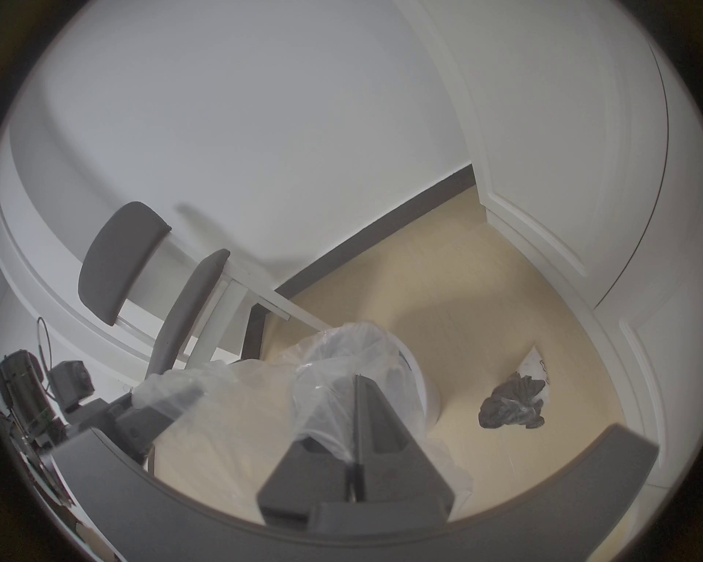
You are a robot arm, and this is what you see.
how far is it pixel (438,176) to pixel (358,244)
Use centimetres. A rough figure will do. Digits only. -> 41
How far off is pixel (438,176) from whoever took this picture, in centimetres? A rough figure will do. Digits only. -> 60
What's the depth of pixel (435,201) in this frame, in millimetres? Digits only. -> 666
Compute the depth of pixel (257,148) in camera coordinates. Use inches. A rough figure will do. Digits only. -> 18
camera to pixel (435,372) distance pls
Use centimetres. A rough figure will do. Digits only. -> 40
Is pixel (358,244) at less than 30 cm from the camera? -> no
